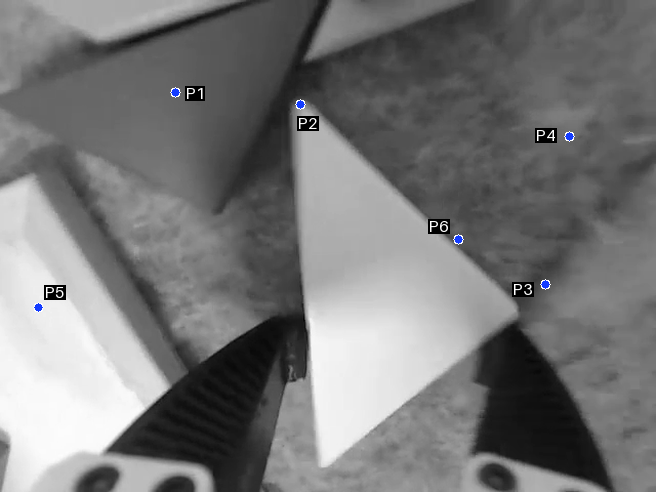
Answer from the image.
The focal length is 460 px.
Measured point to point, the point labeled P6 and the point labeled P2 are 4.7 cm apart.
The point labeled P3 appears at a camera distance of 11.0 cm.
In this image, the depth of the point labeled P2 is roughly 9.1 cm.
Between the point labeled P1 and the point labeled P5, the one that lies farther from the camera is the point labeled P5.
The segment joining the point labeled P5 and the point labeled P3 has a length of 12.4 cm.
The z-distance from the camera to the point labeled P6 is 10.6 cm.
